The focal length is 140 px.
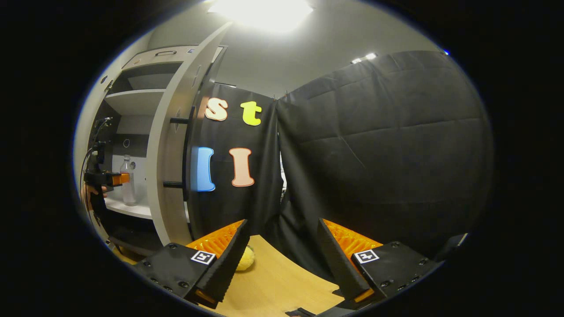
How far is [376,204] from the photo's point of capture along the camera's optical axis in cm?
50.3

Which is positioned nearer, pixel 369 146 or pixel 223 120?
pixel 369 146

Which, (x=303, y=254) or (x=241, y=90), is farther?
(x=241, y=90)

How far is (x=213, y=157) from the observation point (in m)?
0.828

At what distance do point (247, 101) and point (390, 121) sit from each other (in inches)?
41.77

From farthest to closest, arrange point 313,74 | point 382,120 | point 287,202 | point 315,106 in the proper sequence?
point 313,74, point 287,202, point 315,106, point 382,120

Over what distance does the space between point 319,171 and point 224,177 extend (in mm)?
602

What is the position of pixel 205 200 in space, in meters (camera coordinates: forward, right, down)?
(0.754, -0.477, 0.283)

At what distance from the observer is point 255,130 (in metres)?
1.073

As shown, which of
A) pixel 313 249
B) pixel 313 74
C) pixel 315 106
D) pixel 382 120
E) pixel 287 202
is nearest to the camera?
pixel 382 120

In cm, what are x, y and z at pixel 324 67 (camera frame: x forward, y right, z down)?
(149.3, 60.0, -150.5)

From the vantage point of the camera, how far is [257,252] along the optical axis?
2.014ft

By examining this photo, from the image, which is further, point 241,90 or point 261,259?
point 241,90

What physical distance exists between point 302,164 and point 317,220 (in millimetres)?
421

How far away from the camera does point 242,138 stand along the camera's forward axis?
0.989 meters

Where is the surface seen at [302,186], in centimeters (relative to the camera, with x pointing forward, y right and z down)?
(89.0, 13.8, 18.6)

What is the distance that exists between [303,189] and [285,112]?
0.716m

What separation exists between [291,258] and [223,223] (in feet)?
1.882

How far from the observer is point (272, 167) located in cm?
107.5

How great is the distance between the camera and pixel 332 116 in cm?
75.3

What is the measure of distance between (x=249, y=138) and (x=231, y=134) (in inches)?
5.86

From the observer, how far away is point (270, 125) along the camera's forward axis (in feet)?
3.827

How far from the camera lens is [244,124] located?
1019mm
